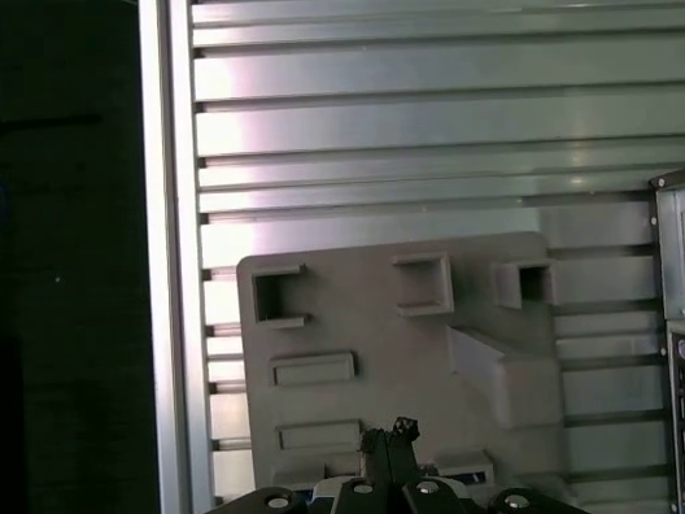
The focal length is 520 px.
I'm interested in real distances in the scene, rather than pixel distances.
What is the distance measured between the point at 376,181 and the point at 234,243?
0.111m

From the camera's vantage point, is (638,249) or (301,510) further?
(638,249)

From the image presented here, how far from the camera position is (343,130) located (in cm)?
36.7

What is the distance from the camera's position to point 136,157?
1212 mm

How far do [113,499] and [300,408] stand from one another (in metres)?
1.074

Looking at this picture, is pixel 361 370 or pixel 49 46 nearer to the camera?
pixel 361 370

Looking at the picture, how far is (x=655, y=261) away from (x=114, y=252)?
1134mm

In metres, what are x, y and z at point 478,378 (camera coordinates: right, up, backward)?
(0.072, -0.064, -0.272)

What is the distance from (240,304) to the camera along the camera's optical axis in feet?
1.187

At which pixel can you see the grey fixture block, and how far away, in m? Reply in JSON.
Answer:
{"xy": [370, 360], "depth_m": 0.356}

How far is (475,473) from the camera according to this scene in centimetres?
33.4

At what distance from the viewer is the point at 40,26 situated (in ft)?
4.045

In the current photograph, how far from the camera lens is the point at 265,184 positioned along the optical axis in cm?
36.9

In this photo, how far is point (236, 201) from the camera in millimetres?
367

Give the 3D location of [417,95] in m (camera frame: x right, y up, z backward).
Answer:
(0.054, 0.116, -0.367)

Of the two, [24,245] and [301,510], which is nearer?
[301,510]

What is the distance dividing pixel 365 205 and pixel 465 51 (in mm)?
134

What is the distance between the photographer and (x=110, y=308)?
47.40 inches
